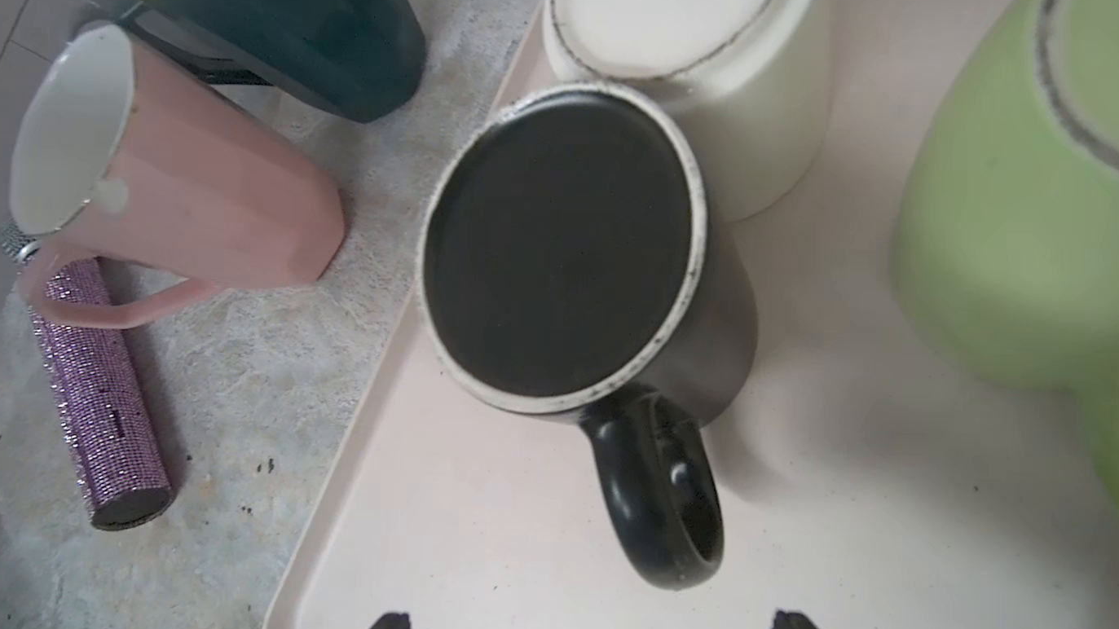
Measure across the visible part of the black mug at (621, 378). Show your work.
Actual span ≈ 12.5 cm
Opposite edges: (501, 111), (710, 575)
Apparent span = √((710 − 501)² + (575 − 111)²) = 509 px
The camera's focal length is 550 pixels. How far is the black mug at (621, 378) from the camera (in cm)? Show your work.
Distance = focal length × actual span / apparent span = 550 × 12.5 / 509 = 13.5 cm
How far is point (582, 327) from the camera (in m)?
0.127
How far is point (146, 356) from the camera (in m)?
0.359
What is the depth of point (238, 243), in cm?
24.9
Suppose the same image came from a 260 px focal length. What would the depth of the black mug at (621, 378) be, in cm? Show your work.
Distance = focal length × actual span / apparent span = 260 × 12.5 / 509 = 6.4 cm
